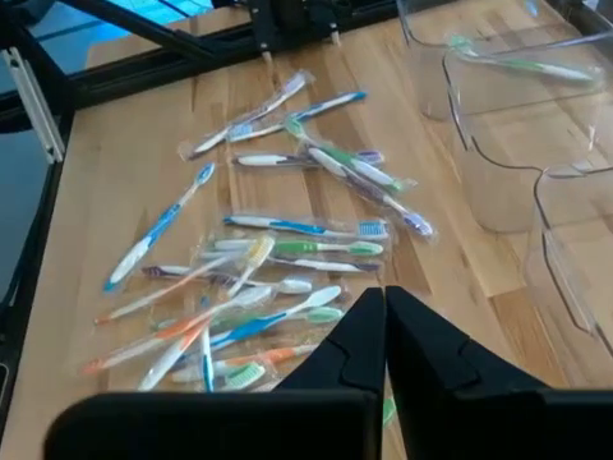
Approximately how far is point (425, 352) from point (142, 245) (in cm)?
44.3

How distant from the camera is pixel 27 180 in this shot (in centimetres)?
58.6

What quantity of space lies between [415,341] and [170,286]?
15.19 inches

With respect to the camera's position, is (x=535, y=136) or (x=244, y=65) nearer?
(x=535, y=136)

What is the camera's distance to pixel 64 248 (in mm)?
500

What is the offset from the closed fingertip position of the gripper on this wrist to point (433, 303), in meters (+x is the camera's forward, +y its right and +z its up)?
(0.249, 0.091, -0.047)

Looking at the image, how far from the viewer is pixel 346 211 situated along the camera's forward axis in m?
0.435

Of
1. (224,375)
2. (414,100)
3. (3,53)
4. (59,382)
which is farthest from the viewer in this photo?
(3,53)

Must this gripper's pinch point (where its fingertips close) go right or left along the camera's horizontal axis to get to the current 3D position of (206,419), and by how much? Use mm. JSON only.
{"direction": "left", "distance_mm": 31}

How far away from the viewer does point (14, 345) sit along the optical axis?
43.9 centimetres

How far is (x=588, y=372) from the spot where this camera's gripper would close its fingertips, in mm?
286

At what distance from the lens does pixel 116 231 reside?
0.495 meters

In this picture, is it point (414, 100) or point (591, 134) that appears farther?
point (414, 100)

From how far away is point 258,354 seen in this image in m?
0.366

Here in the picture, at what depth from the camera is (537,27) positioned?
1.751 ft

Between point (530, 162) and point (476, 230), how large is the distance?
0.348ft

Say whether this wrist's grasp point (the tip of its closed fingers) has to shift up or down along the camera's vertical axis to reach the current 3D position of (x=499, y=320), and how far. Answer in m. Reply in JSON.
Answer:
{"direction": "down", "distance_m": 0.058}

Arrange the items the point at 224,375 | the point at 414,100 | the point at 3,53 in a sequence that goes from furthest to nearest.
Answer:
the point at 3,53, the point at 414,100, the point at 224,375

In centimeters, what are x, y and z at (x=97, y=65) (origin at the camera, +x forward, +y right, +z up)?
(69.0, -32.8, 26.1)

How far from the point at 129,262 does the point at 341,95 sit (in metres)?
0.325

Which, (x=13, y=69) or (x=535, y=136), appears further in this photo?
(x=13, y=69)

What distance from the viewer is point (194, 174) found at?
0.519 metres

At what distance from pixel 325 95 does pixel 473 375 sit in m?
0.531

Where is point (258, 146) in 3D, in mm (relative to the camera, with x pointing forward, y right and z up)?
(520, -57, 103)

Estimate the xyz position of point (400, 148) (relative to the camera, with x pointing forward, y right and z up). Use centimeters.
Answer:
(46.7, 10.9, 9.3)

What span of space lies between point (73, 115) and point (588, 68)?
2.333ft

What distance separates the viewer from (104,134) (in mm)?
606
